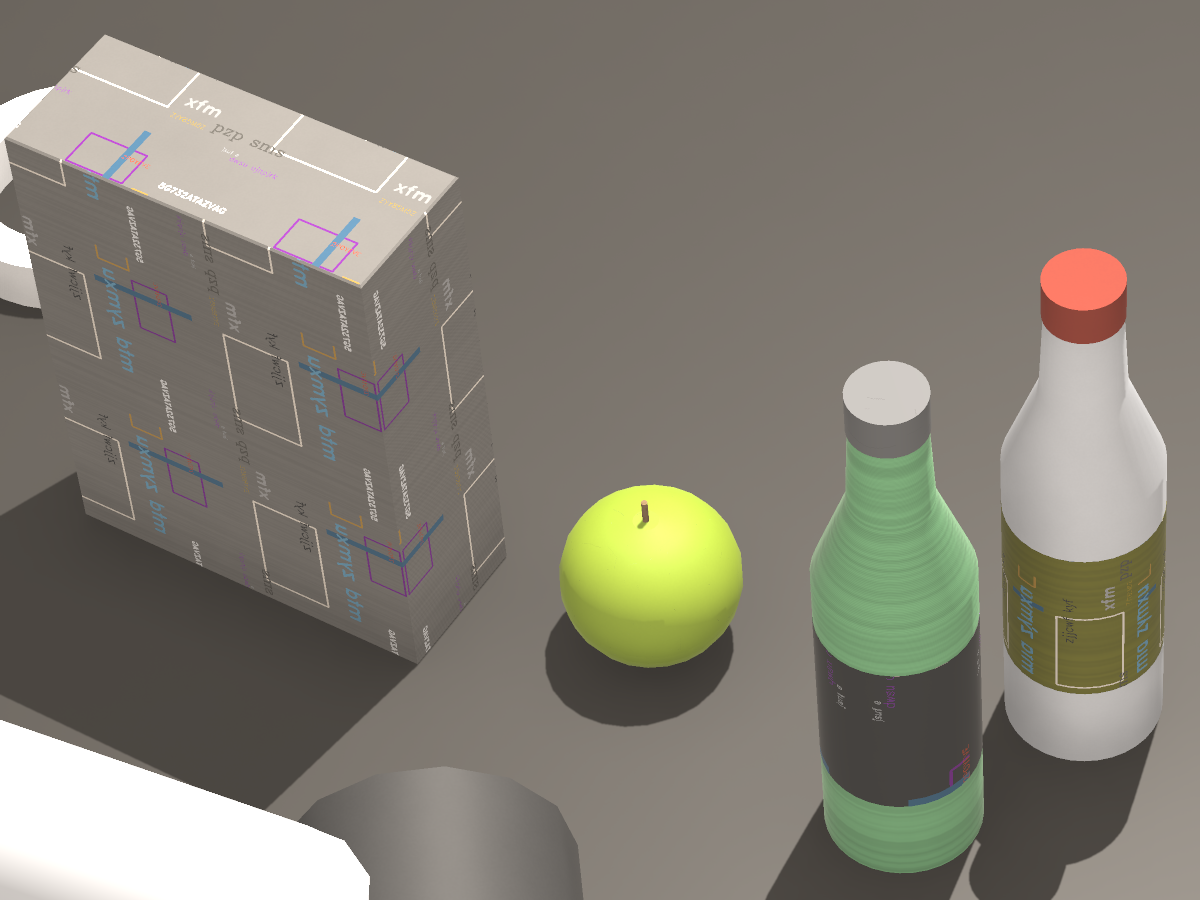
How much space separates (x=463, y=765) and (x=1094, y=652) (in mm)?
247

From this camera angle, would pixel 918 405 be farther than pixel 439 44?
No

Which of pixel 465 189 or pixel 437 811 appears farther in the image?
pixel 465 189

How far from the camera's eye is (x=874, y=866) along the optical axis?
1.912 metres

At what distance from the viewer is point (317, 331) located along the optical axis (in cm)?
187.3

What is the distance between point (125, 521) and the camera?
2.045 meters

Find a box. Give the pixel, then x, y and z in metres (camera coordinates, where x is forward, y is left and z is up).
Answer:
(263,343), at (1.899, 0.124, 0.039)

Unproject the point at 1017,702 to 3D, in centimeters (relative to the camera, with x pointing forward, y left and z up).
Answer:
(193.7, -15.7, -9.5)

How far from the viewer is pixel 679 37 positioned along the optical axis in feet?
7.284

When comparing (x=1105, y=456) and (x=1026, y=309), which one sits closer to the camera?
(x=1105, y=456)

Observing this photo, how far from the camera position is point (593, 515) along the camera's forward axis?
196.1 cm

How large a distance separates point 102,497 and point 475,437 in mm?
170

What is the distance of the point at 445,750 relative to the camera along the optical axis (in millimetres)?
1965

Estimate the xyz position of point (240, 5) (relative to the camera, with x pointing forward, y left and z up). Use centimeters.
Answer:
(225.3, 15.7, 19.5)

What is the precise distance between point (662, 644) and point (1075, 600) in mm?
170

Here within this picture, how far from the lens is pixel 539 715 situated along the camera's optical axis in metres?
1.973

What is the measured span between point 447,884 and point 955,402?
76.4cm

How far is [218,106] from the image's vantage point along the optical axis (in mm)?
1905
